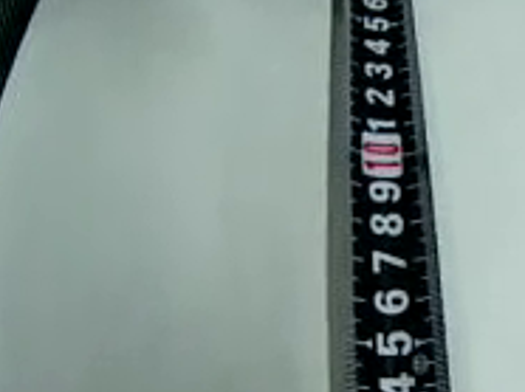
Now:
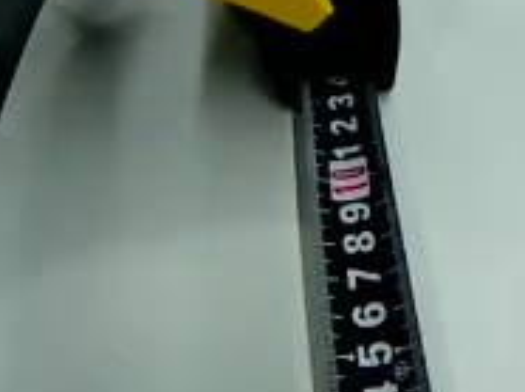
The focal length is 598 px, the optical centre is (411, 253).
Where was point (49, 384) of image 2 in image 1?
[105, 84]
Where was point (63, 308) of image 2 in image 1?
[126, 33]
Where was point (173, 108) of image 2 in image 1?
out of view
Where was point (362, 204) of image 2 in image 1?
out of view
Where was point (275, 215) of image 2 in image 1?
out of view
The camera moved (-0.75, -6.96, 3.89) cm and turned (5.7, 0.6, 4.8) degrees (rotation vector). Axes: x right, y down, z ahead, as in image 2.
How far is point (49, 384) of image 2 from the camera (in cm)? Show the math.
Match in image 1: (105, 84)
Lens distortion: too large to triangulate
Depth by eye ≈ 14.7 cm
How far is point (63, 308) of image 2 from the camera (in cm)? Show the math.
Match in image 1: (126, 33)
Lens distortion: too large to triangulate
Depth by eye ≈ 15.9 cm
